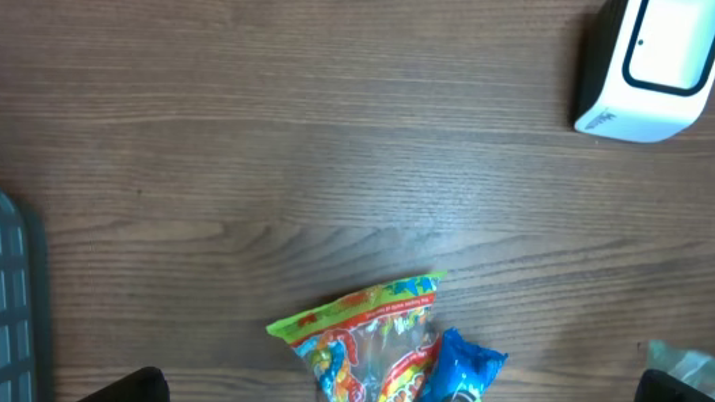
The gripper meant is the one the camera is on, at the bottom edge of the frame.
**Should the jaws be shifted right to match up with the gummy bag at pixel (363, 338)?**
No

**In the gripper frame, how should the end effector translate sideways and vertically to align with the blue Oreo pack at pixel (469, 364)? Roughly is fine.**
6 centimetres right, 17 centimetres down

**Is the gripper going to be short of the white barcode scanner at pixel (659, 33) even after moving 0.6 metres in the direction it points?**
No

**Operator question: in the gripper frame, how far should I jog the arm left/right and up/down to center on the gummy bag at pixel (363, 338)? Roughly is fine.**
2 centimetres left, 14 centimetres down

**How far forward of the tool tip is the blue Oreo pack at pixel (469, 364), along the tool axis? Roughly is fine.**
19 centimetres

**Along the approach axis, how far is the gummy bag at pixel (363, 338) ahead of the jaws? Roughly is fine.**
19 centimetres

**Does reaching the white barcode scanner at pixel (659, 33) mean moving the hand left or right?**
Right

